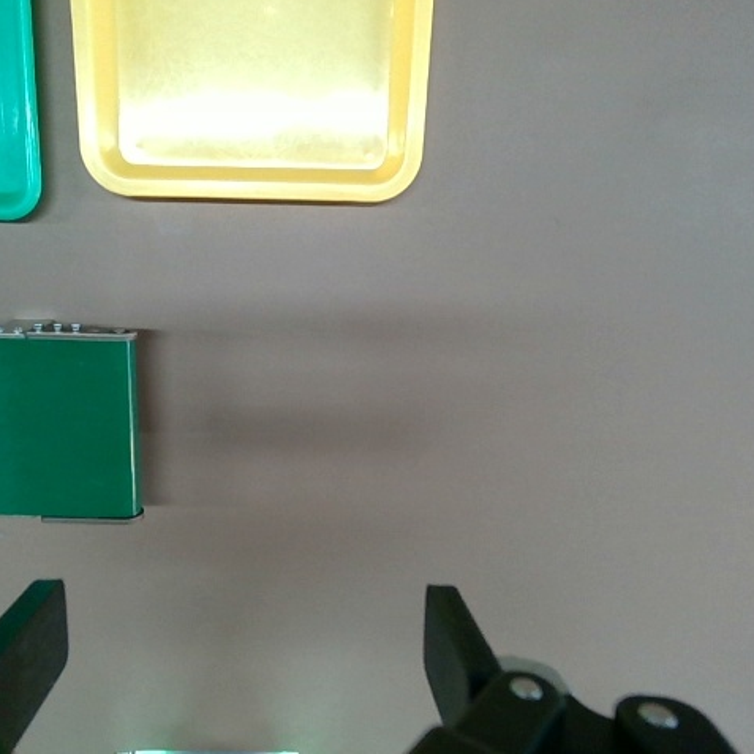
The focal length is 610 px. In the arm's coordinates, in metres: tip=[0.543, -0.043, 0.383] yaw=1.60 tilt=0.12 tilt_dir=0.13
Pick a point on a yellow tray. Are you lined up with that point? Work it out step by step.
Yellow tray: pixel (215, 97)
Going straight down, the gripper lands at: (269, 344)
Offset right in the image: about -0.040 m
Offset up in the image: about 0.201 m
Image right, in the arm's axes = (cos(yaw), sin(yaw)) = (cos(1.60), sin(1.60)) = (-0.029, 1.000)
Image up, in the arm's axes = (-sin(yaw), cos(yaw)) = (-1.000, -0.029)
Move = offset right * image right + offset up * image up = -0.040 * (-0.029, 1.000) + 0.201 * (-1.000, -0.029) = (-0.200, -0.046) m
Target = tip + move = (0.543, -0.043) + (-0.200, -0.046) = (0.343, -0.089) m
Length of the move = sqrt((-0.200)^2 + (-0.046)^2) = 0.205 m
Lined up (within 0.02 m)? 0.205 >= 0.02, so no
